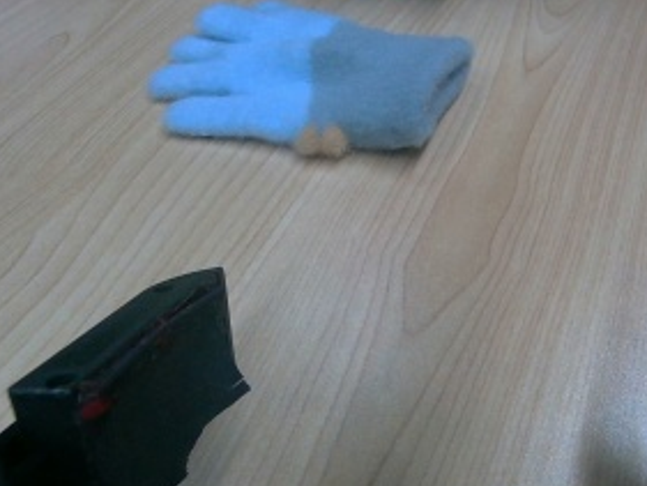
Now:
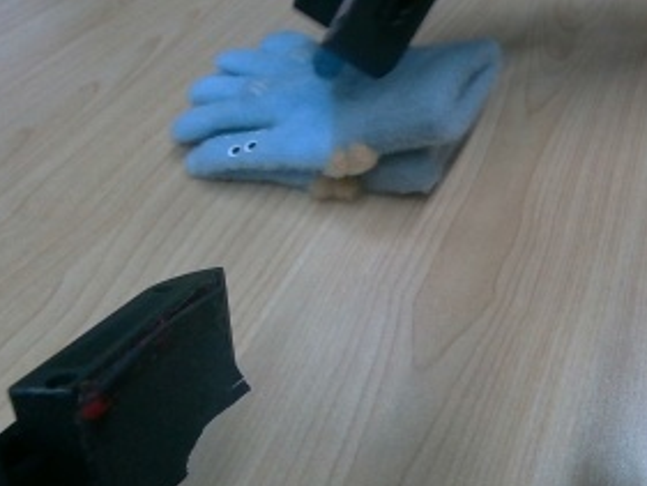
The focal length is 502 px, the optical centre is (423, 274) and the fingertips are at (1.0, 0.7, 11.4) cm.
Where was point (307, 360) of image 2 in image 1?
[292, 324]
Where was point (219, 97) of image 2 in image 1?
[198, 58]
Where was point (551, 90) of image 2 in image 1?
[549, 48]
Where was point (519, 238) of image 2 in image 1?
[515, 199]
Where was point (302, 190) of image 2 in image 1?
[288, 147]
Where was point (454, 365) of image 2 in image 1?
[447, 329]
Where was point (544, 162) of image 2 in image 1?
[542, 121]
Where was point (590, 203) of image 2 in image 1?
[590, 165]
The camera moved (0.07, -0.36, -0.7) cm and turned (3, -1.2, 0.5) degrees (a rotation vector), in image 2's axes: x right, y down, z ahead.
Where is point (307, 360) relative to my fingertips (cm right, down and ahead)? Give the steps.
In image 1: (292, 324)
Lens distortion: small
Without the rotation = (292, 324) rotated by (-3, 1.2, -0.5) degrees = (303, 351)
Disparity in y = 351 − 360 = -9 px, too small to triangulate
Depth ≈ 14.5 cm
Right of the camera = (x − centre x) × depth / focal length = (307 − 423) × 14.5 / 502 = -3.4 cm
Down from the camera = (y − centre y) × depth / focal length = (360 − 274) × 14.5 / 502 = 2.5 cm
Offset = (right, down, depth) − fingertips = (-3.4, 2.5, 14.5) − (1.0, 0.7, 11.4) = (-4.4, 1.8, 3.1) cm
Between the fingers? no
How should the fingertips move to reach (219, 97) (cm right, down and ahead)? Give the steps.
In image 1: (198, 58)
Lens distortion: small
Without the rotation = (198, 58) rotated by (-3, 1.2, -0.5) degrees = (213, 92)
Disparity in x = 213 − 219 = -6 px, too small to triangulate
Depth ≈ 21.0 cm
Right of the camera = (x − centre x) × depth / focal length = (219 − 423) × 21.0 / 502 = -8.5 cm
Down from the camera = (y − centre y) × depth / focal length = (97 − 274) × 21.0 / 502 = -7.4 cm
Offset = (right, down, depth) − fingertips = (-8.5, -7.4, 21.0) − (1.0, 0.7, 11.4) = (-9.5, -8.1, 9.6) cm
Between the fingers? no
